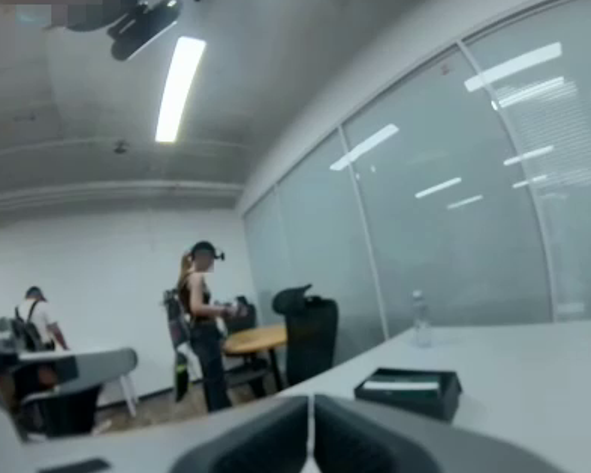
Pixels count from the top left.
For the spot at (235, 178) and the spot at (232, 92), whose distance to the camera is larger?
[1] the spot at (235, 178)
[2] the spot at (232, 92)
[1] the spot at (235, 178)
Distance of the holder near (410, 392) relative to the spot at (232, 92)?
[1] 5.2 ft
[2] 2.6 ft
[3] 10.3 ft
[3] 10.3 ft
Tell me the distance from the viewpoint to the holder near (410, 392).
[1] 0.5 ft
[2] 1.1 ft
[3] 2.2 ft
[2] 1.1 ft
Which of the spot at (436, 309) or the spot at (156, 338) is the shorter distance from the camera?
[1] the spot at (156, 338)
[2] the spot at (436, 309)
[2] the spot at (436, 309)
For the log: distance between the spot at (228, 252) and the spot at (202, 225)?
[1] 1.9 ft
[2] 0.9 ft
[1] 1.9 ft
